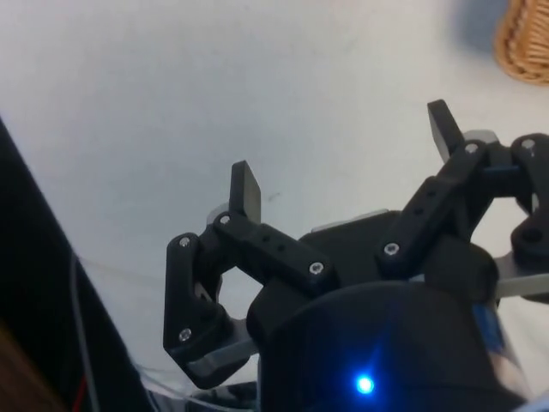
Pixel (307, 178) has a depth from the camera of 495 millimetres.
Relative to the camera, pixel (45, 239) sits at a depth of 689 millimetres.
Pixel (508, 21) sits 316 millimetres from the camera.
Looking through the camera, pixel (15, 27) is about 405 millimetres away.
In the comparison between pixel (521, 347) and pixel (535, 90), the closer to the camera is pixel (535, 90).
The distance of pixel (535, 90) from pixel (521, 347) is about 385 millimetres.
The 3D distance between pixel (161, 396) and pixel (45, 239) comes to 324 millimetres.
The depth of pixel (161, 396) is 843 millimetres.
